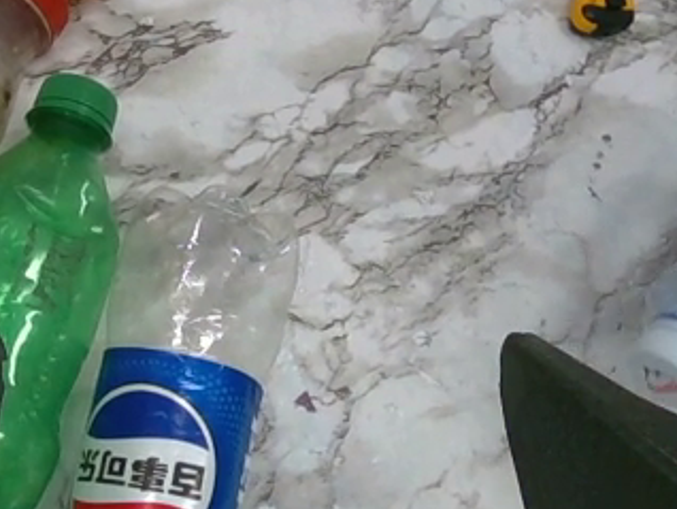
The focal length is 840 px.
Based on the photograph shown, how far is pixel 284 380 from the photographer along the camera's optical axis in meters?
0.338

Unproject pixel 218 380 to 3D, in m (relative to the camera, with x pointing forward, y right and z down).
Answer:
(0.267, -0.039, 0.040)

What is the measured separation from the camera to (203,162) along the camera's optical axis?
0.354m

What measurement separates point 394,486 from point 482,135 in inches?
7.00

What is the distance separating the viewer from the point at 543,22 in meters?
0.460

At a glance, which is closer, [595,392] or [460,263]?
[595,392]

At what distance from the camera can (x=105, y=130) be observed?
0.301m

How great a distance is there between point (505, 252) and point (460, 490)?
0.374 ft

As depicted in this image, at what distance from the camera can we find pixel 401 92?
0.407 meters

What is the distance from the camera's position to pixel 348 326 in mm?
356

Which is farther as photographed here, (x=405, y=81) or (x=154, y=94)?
(x=405, y=81)

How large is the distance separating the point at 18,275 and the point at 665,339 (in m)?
0.228

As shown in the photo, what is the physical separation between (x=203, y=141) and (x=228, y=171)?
0.056 ft

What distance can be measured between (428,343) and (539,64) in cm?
17.4

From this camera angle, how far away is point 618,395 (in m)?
0.114

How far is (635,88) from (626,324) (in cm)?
14.0

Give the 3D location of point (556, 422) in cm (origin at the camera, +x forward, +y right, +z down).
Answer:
(12.1, 3.1, 2.4)

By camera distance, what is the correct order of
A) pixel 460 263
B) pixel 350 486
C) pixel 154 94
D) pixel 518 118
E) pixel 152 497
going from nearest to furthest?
pixel 152 497
pixel 350 486
pixel 154 94
pixel 460 263
pixel 518 118

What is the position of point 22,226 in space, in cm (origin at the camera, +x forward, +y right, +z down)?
(26.0, -10.1, -0.9)

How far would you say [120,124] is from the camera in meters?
0.346

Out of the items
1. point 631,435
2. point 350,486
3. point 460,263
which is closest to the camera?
point 631,435

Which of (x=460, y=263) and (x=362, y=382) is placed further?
(x=460, y=263)

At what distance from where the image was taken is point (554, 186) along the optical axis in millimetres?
425
